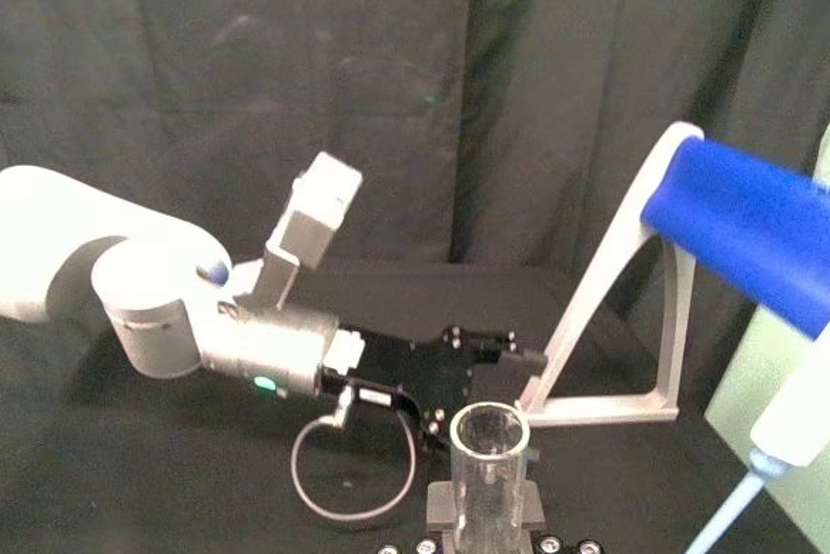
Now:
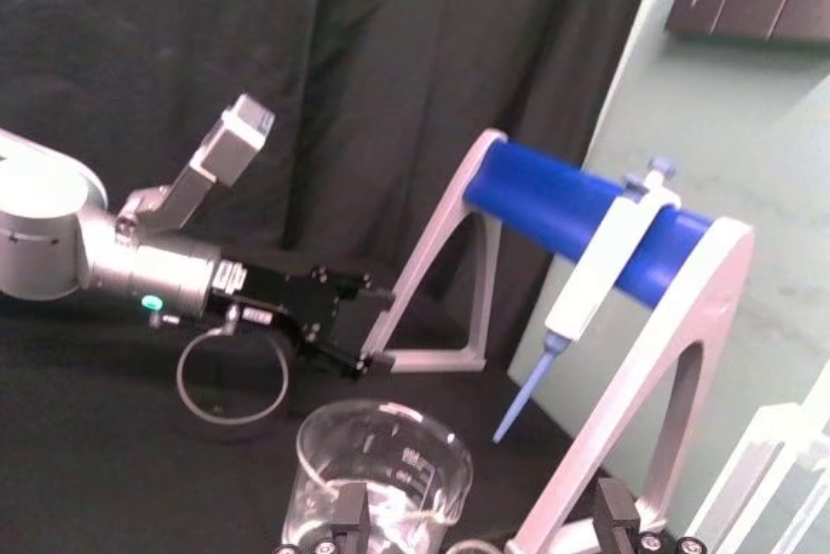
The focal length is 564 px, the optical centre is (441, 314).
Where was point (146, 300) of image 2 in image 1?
[258, 381]
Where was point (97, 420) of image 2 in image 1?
[227, 497]
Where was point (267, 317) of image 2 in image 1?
[386, 398]
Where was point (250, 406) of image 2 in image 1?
[381, 484]
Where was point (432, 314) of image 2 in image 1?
[614, 336]
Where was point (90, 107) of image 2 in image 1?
[257, 139]
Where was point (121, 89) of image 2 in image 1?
[282, 117]
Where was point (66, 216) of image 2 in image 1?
[171, 303]
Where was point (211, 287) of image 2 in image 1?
[323, 367]
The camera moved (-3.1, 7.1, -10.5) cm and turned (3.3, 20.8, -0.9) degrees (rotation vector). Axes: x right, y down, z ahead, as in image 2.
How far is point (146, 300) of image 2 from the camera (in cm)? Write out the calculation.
Match in image 1: (258, 381)
Lens distortion: small
Corrected for the turn = (258, 381) rotated by (-3.3, -20.8, 0.9) degrees = (-17, 428)
Shift in x = -17 - 146 = -163 px
Pixels from centre = -17 - 441 = -458 px
Depth = (focal length · move right - pixels from centre · move ahead) / shift = (564 · (-3.1) - (-458) · (-10.5)) / (-163) = (-1748.4 - 4809) / (-163) = -6557.4 / (-163) = 40.2 cm
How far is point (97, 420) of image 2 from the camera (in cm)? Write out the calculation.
Match in image 1: (227, 497)
Lens distortion: small
Corrected for the turn = (227, 497) rotated by (-3.3, -20.8, 0.9) degrees = (-74, 580)
Shift in x = -74 - 97 = -171 px
Pixels from centre = -74 - 441 = -515 px
Depth = (focal length · move right - pixels from centre · move ahead) / shift = (564 · (-3.1) - (-515) · (-10.5)) / (-171) = (-1748.4 - 5407.5) / (-171) = -7155.9 / (-171) = 41.8 cm
